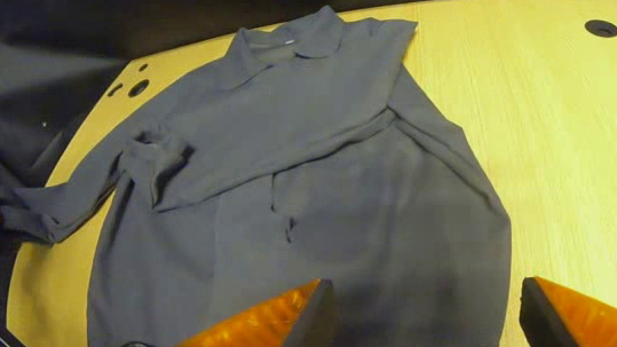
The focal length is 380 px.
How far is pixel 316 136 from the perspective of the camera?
411 mm

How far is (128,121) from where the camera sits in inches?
23.94

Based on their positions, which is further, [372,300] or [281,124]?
[281,124]

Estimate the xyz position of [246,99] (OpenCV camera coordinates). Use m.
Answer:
(-0.094, -0.118, 0.523)

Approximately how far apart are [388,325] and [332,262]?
78mm

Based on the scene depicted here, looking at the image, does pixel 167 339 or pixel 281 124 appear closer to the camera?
pixel 167 339

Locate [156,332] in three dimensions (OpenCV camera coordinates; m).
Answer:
(-0.170, 0.185, 0.327)

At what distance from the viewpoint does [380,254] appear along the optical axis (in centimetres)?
29.5

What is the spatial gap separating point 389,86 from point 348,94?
5.3 cm

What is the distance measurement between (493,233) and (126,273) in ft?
1.324

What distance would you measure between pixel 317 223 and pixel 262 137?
0.163m

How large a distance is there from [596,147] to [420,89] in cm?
22.2

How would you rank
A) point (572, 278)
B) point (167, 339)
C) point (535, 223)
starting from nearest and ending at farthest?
point (572, 278) < point (535, 223) < point (167, 339)

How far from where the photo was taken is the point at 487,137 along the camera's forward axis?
1.124 ft

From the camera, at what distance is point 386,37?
1.605 ft

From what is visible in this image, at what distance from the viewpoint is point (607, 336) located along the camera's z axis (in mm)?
73

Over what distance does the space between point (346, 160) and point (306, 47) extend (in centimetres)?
27.6

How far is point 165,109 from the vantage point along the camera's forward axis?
23.14 inches

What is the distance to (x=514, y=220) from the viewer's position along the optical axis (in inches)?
10.89

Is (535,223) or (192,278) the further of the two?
(192,278)

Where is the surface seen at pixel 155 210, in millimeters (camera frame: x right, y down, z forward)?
(-199, 56, 442)

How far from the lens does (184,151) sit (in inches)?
19.19

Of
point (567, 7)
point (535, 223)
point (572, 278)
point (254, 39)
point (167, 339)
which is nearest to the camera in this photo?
point (572, 278)
